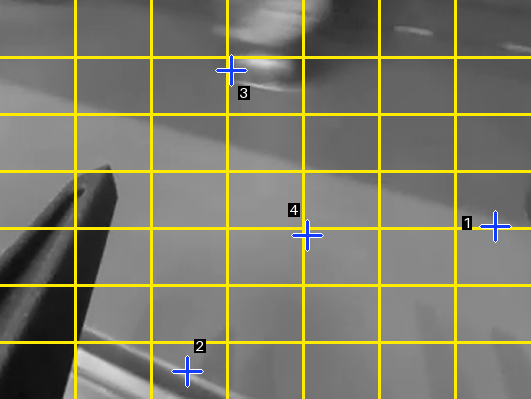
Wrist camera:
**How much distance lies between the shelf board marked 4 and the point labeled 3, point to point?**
0.178 m.

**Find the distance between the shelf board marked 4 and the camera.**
0.261 m.

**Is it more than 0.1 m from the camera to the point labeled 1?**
Yes.

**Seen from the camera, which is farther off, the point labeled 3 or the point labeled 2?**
The point labeled 3.

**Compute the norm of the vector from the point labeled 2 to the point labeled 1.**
0.165 m.

